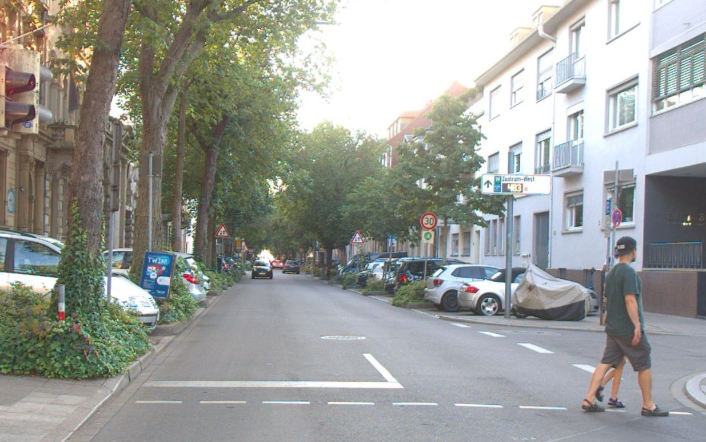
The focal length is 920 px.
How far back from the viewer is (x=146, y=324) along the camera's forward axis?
13729mm

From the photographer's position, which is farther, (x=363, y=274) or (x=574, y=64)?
(x=363, y=274)

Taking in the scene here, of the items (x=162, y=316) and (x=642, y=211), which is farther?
(x=642, y=211)

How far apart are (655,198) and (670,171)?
1.16m

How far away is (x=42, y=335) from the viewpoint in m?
10.6

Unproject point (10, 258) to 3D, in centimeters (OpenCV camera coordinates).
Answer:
(-551, 57, 1457)

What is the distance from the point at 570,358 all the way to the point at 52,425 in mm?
8918

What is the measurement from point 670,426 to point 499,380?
309 centimetres

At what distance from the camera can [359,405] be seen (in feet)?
31.4

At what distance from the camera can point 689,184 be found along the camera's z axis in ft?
95.3

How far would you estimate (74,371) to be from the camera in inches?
411

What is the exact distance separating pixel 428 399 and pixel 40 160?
25.1 metres

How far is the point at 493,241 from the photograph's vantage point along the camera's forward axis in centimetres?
4762

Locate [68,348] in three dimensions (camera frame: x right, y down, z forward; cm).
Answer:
(-329, 140, 1050)

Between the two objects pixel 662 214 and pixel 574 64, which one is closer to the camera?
pixel 662 214

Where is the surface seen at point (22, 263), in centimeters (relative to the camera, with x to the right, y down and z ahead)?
(-530, 64, 1451)

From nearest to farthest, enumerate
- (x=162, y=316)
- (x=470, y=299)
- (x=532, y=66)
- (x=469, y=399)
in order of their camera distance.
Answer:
(x=469, y=399) < (x=162, y=316) < (x=470, y=299) < (x=532, y=66)

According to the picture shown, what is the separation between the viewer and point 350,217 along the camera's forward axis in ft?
177

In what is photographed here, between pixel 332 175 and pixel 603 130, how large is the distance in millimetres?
35469

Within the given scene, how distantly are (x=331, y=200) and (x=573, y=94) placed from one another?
31950 millimetres

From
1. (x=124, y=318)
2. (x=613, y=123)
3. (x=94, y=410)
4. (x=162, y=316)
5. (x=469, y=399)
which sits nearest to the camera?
(x=94, y=410)

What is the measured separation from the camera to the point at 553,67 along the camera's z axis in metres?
38.6

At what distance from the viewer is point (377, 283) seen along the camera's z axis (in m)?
43.3
